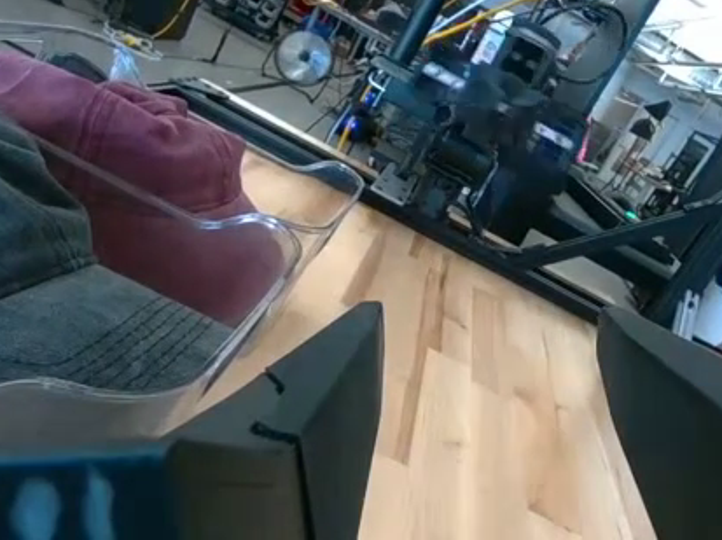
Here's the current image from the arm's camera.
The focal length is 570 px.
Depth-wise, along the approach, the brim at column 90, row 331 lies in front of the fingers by 102 mm.
